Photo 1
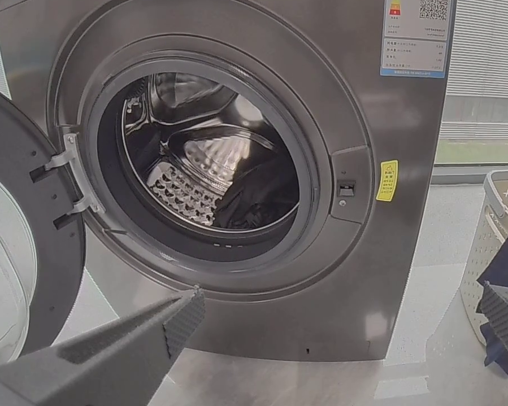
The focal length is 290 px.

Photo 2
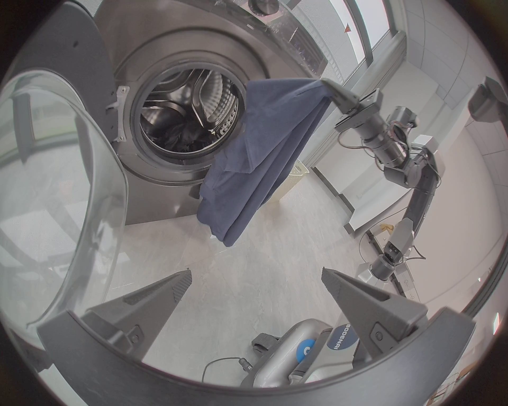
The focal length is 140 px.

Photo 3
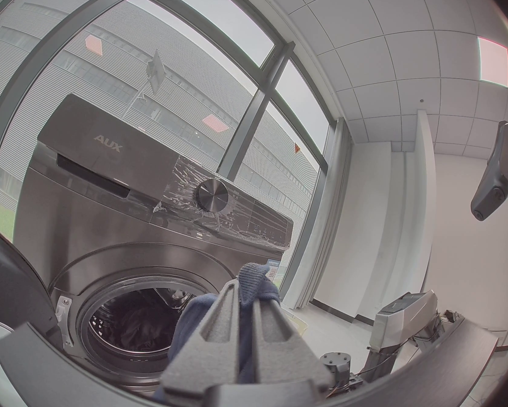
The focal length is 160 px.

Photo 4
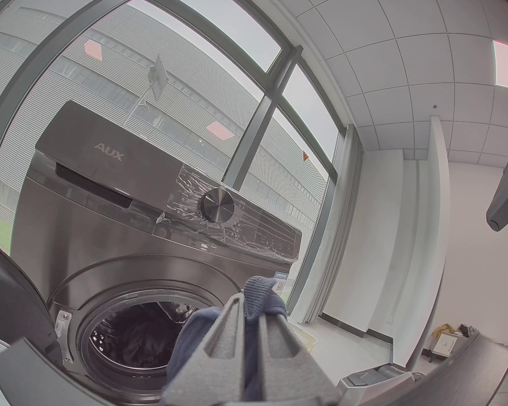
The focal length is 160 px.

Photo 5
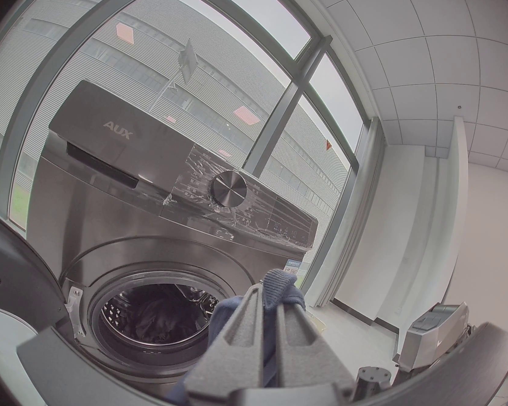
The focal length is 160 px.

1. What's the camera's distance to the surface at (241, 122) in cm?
107.6 cm
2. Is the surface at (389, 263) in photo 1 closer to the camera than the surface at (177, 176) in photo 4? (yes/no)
no
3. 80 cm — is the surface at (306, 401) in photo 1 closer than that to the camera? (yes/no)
yes
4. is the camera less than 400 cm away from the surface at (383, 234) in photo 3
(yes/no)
yes
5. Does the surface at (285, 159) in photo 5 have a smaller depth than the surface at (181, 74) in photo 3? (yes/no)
no
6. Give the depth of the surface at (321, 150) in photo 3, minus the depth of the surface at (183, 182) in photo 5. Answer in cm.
204.2 cm
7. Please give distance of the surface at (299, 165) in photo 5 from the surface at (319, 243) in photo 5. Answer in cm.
114.7 cm
